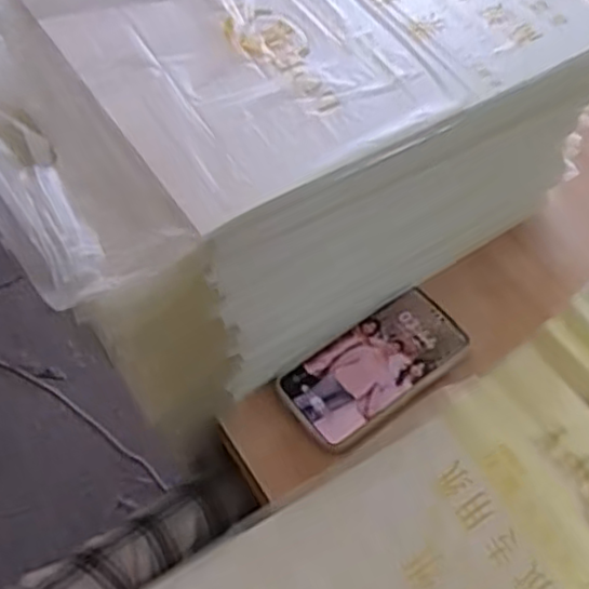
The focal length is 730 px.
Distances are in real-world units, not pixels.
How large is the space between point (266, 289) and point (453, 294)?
0.23 m

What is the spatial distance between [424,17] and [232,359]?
29.2cm

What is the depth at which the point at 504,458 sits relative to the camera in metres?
0.55

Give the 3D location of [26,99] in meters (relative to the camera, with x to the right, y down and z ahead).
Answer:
(-0.178, -0.130, 0.499)

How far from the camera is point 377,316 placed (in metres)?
0.64

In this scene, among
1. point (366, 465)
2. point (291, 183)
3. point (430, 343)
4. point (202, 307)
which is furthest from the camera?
point (430, 343)

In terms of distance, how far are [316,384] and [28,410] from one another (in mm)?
1039

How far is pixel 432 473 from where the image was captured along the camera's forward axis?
0.53 meters

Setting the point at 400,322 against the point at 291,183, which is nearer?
the point at 291,183

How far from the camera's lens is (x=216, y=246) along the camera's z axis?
0.44m

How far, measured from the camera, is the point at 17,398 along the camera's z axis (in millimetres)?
1491

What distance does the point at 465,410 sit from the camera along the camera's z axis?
569mm

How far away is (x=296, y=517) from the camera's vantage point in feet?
1.67

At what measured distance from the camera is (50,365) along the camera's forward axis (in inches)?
59.49

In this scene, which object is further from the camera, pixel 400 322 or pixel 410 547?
pixel 400 322

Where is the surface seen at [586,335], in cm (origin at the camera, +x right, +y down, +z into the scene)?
(25.0, 3.5, 60.7)

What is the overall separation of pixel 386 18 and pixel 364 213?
14.7 centimetres

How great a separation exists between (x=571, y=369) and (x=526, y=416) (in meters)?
0.06

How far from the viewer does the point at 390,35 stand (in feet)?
1.72

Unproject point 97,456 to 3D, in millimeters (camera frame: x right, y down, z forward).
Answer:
(-369, 307, 1412)

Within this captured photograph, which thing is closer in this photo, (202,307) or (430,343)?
(202,307)

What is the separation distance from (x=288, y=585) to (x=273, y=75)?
1.107ft

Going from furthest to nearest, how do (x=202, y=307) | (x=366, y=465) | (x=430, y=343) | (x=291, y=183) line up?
(x=430, y=343) > (x=366, y=465) > (x=202, y=307) > (x=291, y=183)
